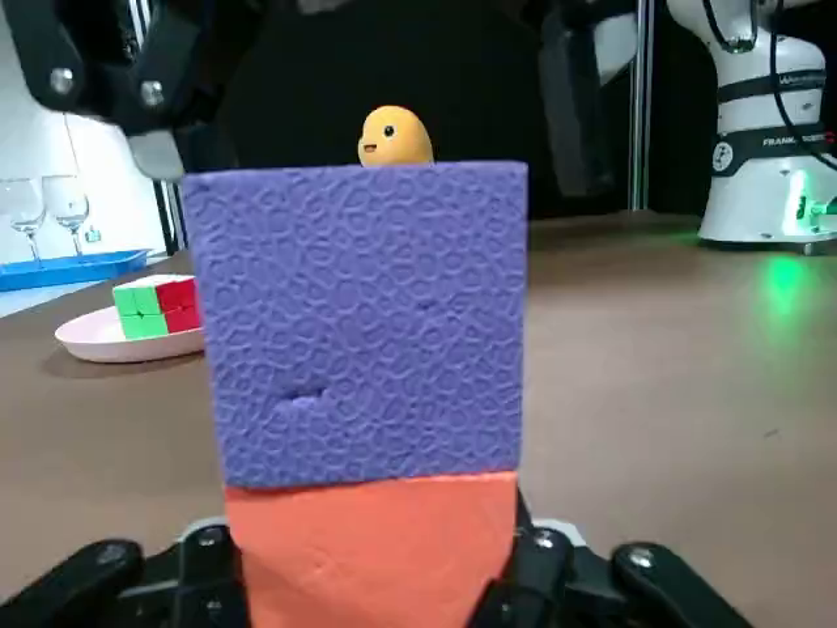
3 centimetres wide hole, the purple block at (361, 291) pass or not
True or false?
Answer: False.
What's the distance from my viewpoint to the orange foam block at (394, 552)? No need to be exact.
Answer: ~11 centimetres.
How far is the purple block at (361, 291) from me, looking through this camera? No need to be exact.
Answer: ~9 centimetres.
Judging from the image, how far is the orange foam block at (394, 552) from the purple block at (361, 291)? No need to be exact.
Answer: ~6 centimetres.
